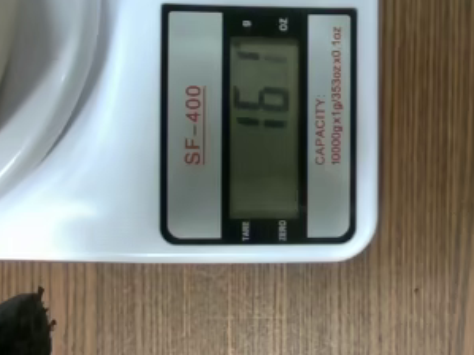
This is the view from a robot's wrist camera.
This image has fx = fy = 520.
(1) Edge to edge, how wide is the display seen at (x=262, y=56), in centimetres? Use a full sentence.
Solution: The breadth of the display seen at (x=262, y=56) is about 1.9 cm.
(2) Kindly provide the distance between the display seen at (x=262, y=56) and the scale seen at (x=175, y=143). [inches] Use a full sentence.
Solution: The real-world distance between the display seen at (x=262, y=56) and the scale seen at (x=175, y=143) is approximately 1.4 in.
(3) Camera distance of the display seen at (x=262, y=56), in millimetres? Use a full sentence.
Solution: The display seen at (x=262, y=56) is at a depth of 147 mm.
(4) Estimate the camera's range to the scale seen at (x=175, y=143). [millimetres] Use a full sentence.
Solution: From the viewpoint of this photo, the scale seen at (x=175, y=143) is 146 mm away.
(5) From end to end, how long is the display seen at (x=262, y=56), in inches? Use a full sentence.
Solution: Taking its longest dimension, the display seen at (x=262, y=56) measures about 2.0 in.
